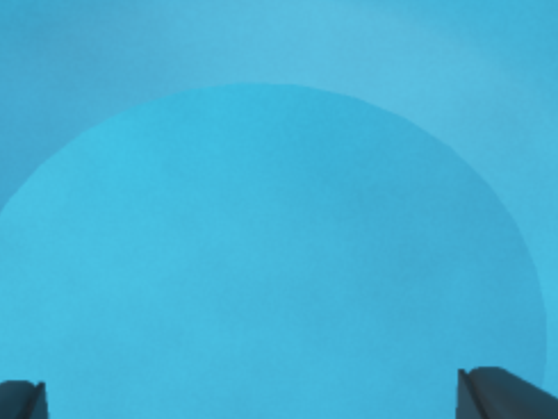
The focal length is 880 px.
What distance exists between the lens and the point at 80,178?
0.168 meters

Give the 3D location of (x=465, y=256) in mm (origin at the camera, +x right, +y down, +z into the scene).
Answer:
(37, 9, 179)

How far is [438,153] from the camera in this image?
171 mm

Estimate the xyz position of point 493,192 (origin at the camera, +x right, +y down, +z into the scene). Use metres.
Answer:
(0.042, -0.003, 0.175)

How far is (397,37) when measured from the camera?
0.158 metres

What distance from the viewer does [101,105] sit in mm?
162

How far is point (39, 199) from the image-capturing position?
169 mm

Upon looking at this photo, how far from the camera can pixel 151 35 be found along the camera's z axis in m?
0.155

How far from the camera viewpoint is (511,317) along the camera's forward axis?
0.184 metres

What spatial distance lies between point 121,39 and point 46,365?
2.79 inches

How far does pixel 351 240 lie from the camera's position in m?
0.176

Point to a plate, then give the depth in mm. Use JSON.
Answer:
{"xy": [249, 212], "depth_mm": 173}
